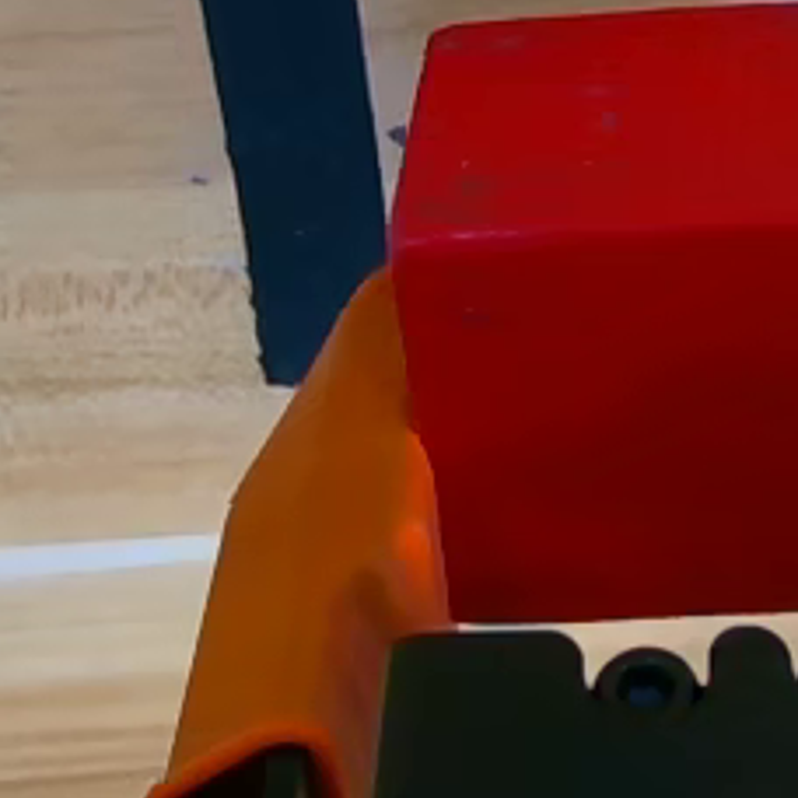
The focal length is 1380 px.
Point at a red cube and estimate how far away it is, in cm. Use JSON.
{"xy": [670, 232], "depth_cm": 10.3}
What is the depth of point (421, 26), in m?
0.178
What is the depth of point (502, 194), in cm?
10.8
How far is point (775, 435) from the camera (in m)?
0.113
